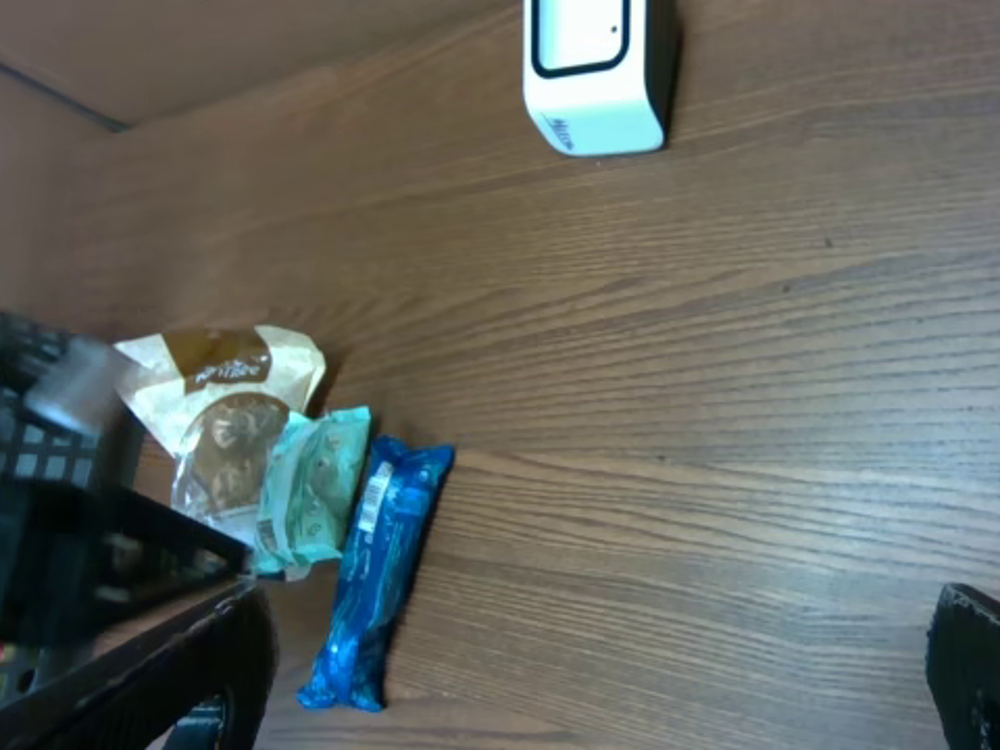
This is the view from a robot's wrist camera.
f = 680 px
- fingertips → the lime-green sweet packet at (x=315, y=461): 0.450 m
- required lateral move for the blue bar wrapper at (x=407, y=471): left
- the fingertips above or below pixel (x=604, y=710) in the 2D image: above
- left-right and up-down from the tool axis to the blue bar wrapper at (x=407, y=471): left by 0.134 m, down by 0.186 m
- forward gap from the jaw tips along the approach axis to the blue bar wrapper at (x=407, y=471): 0.323 m
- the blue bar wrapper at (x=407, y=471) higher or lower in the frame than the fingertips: higher
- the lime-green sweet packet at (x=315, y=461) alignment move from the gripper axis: left by 0.209 m, down by 0.193 m
